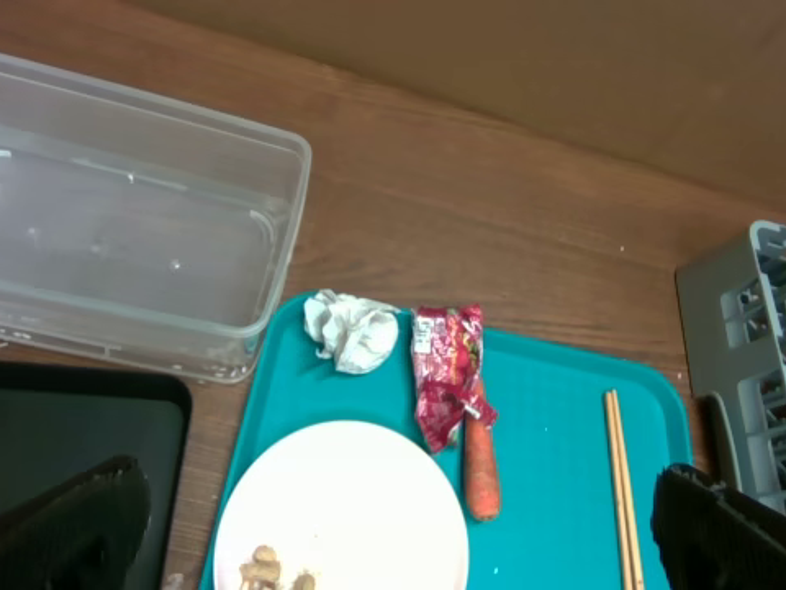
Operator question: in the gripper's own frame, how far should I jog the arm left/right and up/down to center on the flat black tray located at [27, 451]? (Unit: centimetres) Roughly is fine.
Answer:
27 centimetres left; 20 centimetres down.
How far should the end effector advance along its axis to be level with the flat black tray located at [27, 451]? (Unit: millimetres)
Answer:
About 222 millimetres.
